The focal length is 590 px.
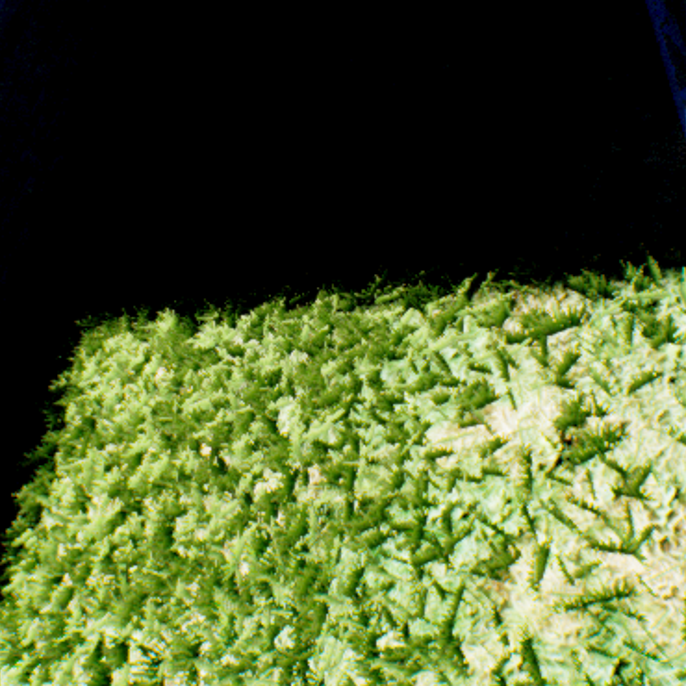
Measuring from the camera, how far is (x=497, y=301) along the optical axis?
1869 millimetres

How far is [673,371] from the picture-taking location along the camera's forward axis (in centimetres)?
170

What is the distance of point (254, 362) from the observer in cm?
220

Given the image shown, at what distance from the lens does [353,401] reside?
2.02 meters

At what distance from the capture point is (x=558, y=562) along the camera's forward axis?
5.28ft

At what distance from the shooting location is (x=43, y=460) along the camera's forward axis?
2.44 m

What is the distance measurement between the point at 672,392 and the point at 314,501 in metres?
1.01

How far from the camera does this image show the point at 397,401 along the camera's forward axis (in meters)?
1.94

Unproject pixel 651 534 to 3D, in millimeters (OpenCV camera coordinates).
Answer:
(713, 431, 1592)

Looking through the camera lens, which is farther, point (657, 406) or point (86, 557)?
point (86, 557)

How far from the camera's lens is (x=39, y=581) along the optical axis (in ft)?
7.14

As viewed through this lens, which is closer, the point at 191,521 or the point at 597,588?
the point at 597,588

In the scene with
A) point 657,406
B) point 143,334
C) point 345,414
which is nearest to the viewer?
point 657,406

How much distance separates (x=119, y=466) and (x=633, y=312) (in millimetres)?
1831

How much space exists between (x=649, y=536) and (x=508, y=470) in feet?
1.11

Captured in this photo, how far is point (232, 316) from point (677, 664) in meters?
1.61

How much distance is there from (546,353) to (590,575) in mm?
569

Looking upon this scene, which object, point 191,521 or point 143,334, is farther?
point 143,334

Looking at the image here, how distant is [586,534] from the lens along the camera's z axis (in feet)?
5.39

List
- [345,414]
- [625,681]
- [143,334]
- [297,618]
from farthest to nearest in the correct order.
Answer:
1. [143,334]
2. [345,414]
3. [297,618]
4. [625,681]

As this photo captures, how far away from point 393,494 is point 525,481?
0.37m

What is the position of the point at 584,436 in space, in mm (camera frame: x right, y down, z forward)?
(585, 214, 1608)

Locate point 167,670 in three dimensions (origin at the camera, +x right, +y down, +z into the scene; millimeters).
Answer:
(-522, 930, 1853)
